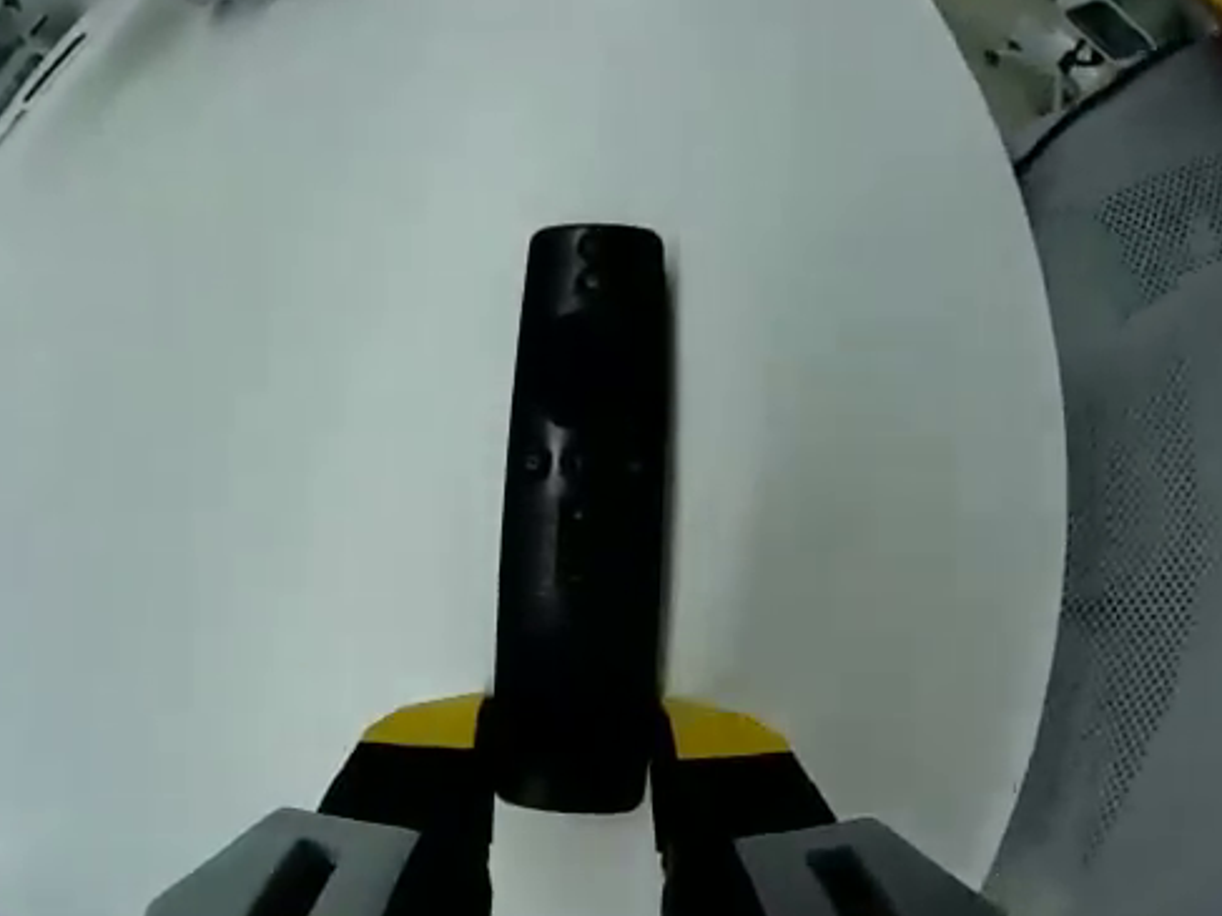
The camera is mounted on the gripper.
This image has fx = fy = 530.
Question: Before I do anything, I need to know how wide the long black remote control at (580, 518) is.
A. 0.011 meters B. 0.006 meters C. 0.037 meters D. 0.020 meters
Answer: C

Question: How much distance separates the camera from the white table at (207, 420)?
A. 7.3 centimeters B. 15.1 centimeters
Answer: B

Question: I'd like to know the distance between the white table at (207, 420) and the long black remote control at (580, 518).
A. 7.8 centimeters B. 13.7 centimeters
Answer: B

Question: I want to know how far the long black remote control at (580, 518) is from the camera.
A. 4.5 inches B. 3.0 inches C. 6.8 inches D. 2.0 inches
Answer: A

